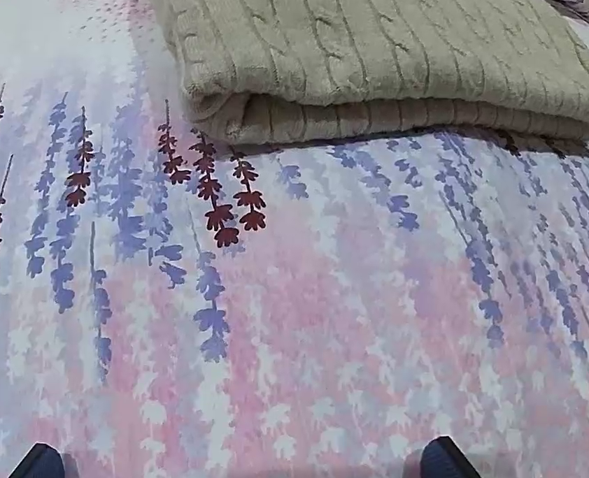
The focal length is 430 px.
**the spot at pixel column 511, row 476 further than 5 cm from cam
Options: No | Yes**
Yes

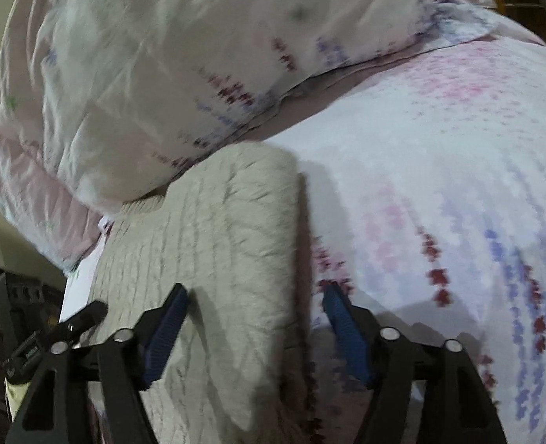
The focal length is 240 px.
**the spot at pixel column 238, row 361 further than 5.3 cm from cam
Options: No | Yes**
Yes

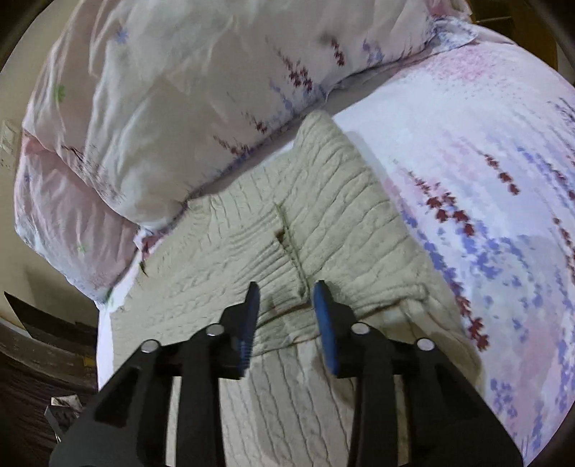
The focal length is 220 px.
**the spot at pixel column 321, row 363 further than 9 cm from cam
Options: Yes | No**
Yes

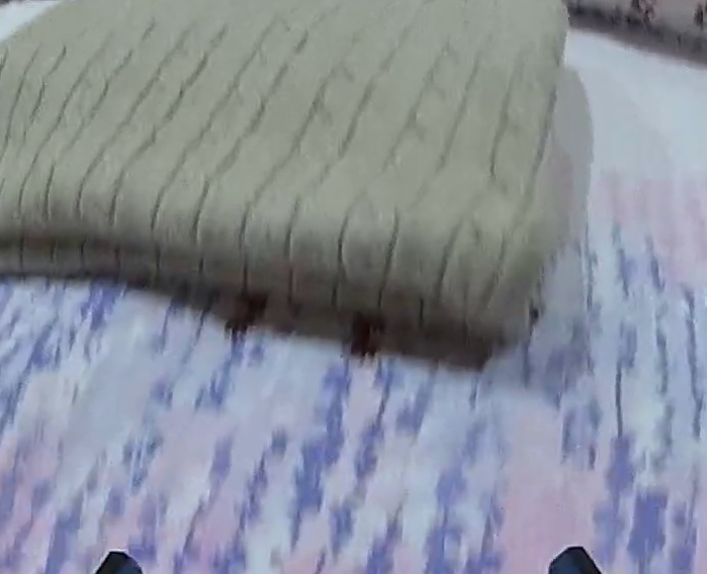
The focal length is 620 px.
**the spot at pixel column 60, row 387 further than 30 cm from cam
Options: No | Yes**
No

